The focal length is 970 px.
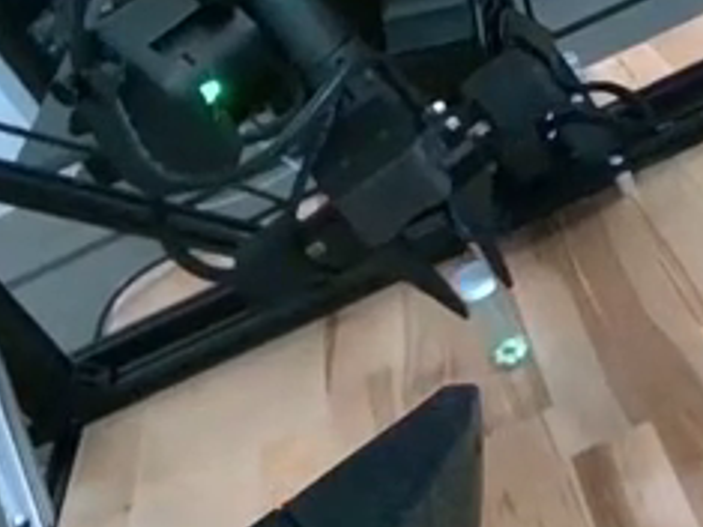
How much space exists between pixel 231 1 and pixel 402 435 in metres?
0.364

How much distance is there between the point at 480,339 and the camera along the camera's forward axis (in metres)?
0.578

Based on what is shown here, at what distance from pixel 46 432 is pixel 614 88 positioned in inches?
18.07

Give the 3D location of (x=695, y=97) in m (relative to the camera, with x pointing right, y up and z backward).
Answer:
(0.242, 0.118, -0.653)

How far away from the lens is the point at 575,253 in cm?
60.2

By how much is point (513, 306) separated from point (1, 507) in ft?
1.186

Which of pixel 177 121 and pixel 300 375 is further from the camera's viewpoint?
pixel 300 375

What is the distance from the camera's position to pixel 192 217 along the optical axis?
0.650m

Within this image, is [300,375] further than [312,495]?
Yes

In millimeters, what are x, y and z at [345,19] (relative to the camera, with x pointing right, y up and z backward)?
(-1, 111, -453)

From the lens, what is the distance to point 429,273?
0.504m

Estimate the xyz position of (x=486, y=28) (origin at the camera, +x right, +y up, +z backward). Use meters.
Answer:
(0.075, 0.130, -0.534)

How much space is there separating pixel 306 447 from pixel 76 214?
201mm

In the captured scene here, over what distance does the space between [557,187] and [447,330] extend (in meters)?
0.126

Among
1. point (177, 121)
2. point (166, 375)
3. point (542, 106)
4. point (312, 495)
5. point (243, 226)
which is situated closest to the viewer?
point (312, 495)

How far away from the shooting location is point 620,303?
1.781 ft

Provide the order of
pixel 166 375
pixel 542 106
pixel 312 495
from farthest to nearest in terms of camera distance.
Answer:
pixel 166 375 → pixel 542 106 → pixel 312 495

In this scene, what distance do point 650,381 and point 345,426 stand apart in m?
0.185

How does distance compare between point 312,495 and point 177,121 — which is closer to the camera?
point 312,495

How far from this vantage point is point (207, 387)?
0.685 m

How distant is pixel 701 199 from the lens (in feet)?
1.902

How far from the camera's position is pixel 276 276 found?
0.517 metres

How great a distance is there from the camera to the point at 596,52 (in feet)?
8.729
